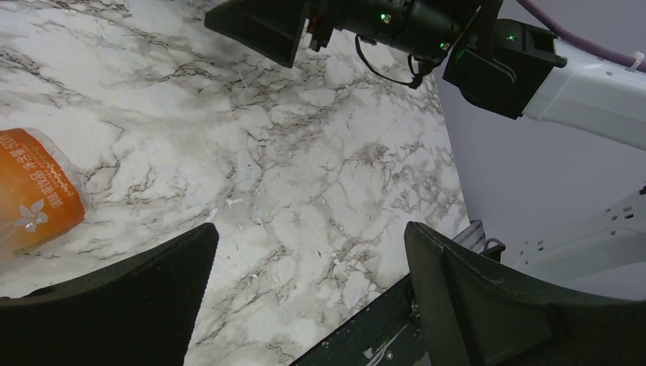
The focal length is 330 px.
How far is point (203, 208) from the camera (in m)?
0.299
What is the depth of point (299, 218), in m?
0.384
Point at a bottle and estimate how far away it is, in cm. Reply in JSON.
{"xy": [43, 200], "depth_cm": 16.7}
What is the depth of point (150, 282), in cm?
9.1
